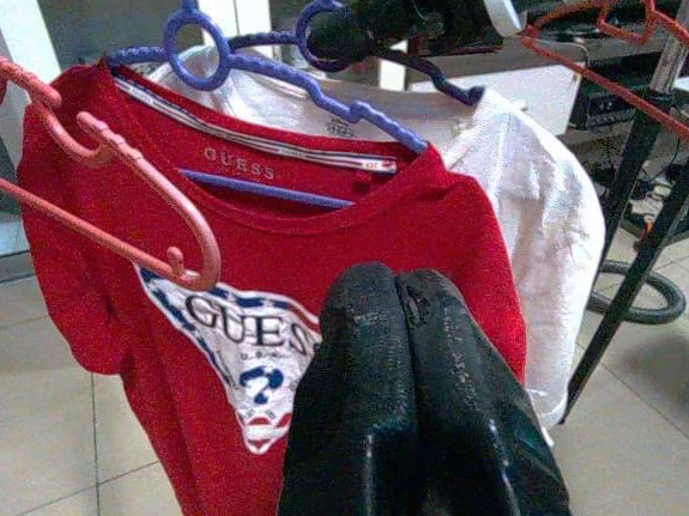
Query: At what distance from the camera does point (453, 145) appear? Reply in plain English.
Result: About 293 millimetres from the camera.
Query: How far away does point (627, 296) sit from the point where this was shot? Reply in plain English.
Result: Roughly 815 millimetres.
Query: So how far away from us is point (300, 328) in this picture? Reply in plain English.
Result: Roughly 368 millimetres from the viewpoint.
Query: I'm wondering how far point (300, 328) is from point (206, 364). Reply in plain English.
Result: Around 125 millimetres, point to point.
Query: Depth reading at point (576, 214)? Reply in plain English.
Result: Its depth is about 303 millimetres.
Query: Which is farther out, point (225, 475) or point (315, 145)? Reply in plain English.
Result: Probably point (225, 475).
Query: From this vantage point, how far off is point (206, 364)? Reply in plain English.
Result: Approximately 443 millimetres.
